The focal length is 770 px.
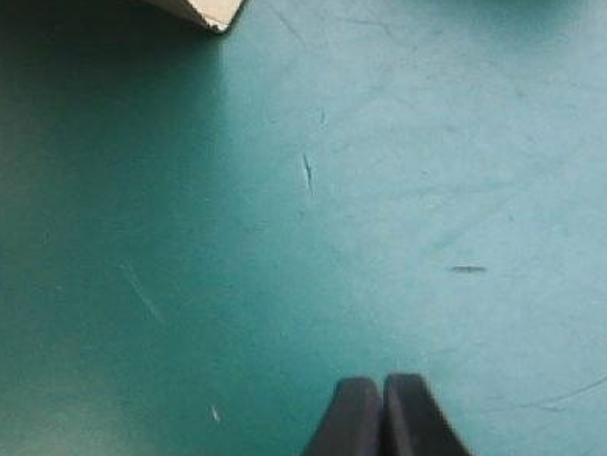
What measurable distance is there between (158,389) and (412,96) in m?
0.101

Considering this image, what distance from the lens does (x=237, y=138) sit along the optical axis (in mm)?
212

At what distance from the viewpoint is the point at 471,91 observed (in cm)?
20.9

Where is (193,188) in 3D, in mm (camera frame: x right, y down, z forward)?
(-29, -10, 209)

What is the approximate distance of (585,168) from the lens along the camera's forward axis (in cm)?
20.1

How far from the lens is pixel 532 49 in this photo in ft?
0.690

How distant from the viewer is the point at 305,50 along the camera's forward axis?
216mm

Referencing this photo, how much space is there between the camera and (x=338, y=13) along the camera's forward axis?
21.8cm

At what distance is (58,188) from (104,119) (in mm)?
22

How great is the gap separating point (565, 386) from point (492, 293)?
2.9cm

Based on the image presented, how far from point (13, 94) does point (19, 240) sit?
0.134 feet

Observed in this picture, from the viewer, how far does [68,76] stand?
0.721 feet

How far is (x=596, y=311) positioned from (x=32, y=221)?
14.8 cm

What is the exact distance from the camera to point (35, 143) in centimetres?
21.6

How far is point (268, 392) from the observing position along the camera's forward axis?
0.195 m

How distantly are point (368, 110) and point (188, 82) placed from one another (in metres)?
0.050

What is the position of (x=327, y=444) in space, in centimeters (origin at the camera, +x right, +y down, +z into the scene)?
(0.3, 2.6, 9.4)

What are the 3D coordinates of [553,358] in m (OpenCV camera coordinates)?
(0.063, 0.033, 0.191)
